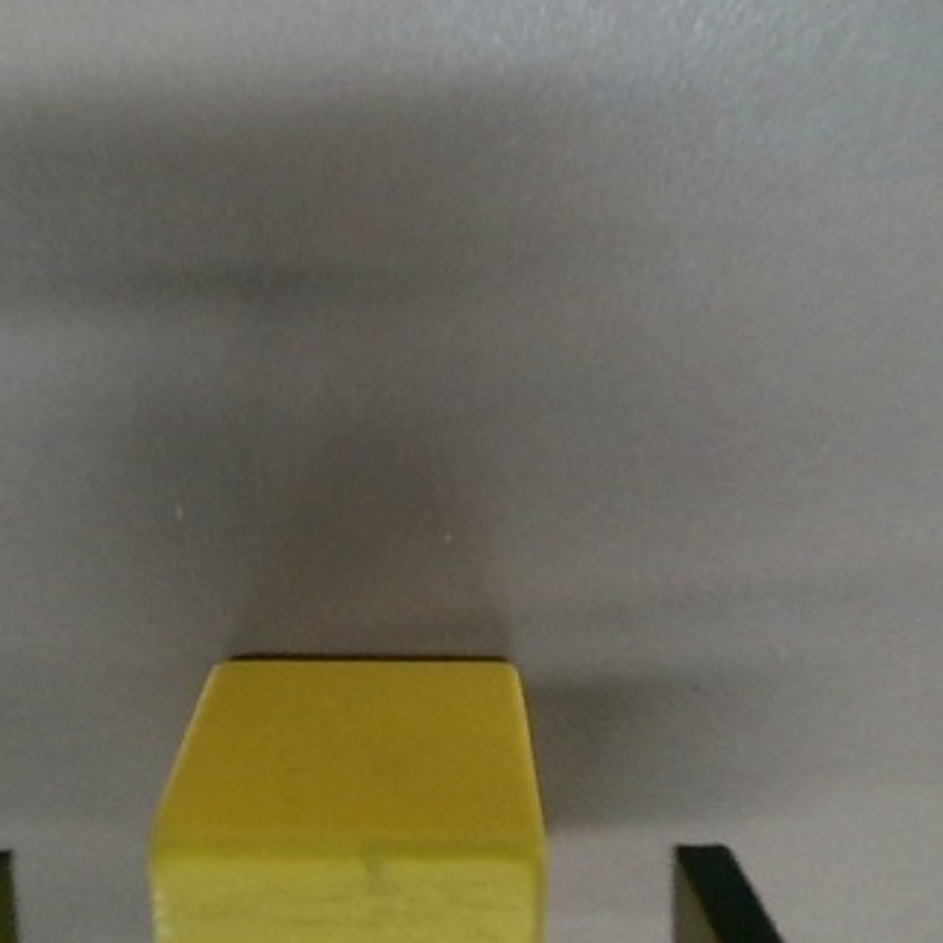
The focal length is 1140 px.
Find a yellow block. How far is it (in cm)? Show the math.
Location: (349, 818)
Endpoints: (153, 899), (539, 905)
Size in pixels = √((539 − 153)² + (905 − 899)²) = 386 px
Real size ≈ 4.8 cm
Distance = focal length × real size / size in pixels = 1140 × 4.8 / 386 = 14.2 cm
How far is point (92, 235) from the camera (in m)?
0.165
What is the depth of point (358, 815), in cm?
14.4
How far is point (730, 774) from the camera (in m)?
0.190
